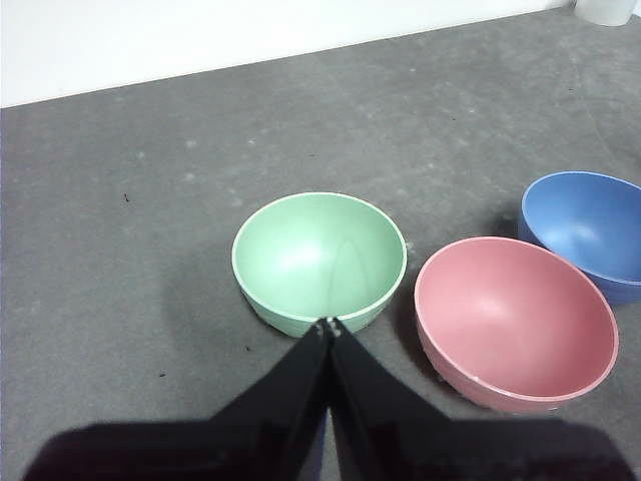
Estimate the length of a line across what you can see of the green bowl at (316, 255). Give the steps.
Physical span: about 14.7 cm
Edge pixels: (233, 270), (406, 255)
Span in pixels = sqrt((406 - 233)^2 + (270 - 255)^2) = 174 px
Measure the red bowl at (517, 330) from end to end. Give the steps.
Physical span: about 14.4 cm
Edge pixels: (418, 325), (615, 325)
Span in pixels = 615 - 418 = 197 px
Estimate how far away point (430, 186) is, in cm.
57.1
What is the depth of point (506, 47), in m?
0.855
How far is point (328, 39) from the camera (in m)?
0.840
